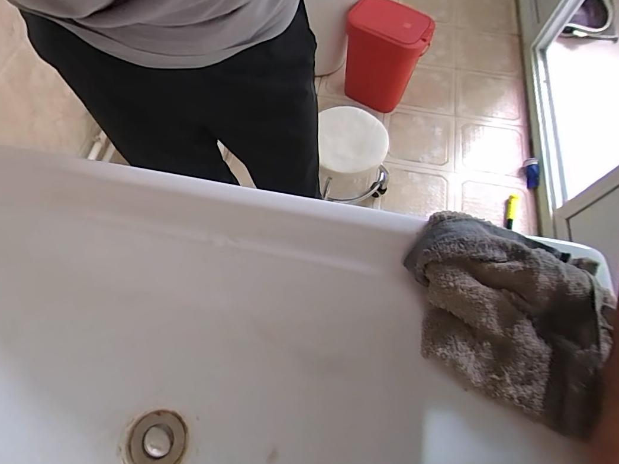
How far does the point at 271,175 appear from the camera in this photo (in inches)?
24.98

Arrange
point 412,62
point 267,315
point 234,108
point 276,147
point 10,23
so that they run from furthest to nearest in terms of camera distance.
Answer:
point 412,62, point 10,23, point 276,147, point 234,108, point 267,315

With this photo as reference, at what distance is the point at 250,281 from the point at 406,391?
200 mm

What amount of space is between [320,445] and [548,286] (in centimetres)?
25.5

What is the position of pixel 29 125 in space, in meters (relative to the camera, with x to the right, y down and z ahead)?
(-0.716, -0.274, 0.862)

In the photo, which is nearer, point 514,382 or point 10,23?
point 514,382

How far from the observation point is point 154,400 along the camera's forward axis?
0.383 m

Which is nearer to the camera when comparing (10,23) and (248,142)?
(248,142)

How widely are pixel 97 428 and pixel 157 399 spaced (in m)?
0.070

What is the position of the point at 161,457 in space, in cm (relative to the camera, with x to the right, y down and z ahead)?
(-16.3, 24.9, 36.7)

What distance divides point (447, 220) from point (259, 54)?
0.365m

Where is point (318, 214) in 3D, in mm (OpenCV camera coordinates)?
(8, -17, 339)

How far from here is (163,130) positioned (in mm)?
553

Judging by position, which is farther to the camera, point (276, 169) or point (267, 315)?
point (276, 169)

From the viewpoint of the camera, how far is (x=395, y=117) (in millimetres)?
1518

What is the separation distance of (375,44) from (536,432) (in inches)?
52.97

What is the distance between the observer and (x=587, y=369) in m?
0.254

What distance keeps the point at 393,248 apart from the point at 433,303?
0.059 m

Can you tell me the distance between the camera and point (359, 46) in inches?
52.96

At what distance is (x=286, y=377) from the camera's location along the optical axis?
37.7 centimetres

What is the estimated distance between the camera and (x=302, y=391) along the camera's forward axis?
0.369 m

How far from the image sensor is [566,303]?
0.907 feet

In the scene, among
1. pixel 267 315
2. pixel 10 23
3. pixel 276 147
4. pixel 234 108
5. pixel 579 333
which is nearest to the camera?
pixel 579 333
